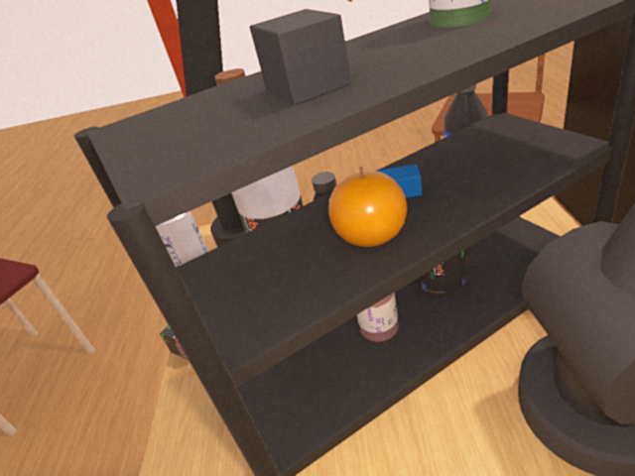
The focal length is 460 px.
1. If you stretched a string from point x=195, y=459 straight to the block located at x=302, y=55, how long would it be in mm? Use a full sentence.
The straight-line distance between point x=195, y=459 and the block located at x=302, y=55 is 395 mm.
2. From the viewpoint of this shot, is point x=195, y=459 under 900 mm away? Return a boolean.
true
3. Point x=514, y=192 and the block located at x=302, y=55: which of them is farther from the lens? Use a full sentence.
Between point x=514, y=192 and the block located at x=302, y=55, the one lying at greater depth is point x=514, y=192.
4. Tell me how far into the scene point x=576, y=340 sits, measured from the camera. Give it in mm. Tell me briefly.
The depth of point x=576, y=340 is 327 mm.
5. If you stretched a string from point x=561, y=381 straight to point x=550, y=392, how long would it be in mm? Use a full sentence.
Measured in 3D, the distance from point x=561, y=381 to point x=550, y=392 is 19 mm.
